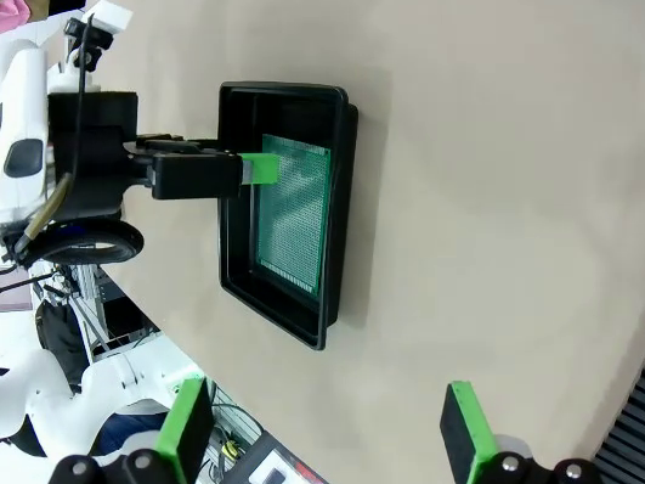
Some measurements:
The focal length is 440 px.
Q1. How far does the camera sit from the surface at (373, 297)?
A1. It's about 31.0 centimeters away.

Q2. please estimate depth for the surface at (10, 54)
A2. About 147.6 centimeters.

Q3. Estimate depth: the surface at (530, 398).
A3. Approximately 23.1 centimeters.

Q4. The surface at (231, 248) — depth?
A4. The camera is 39.3 centimeters from the surface at (231, 248).

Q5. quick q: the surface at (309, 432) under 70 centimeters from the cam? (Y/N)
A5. Y.

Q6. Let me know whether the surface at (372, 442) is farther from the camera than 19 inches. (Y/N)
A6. N.

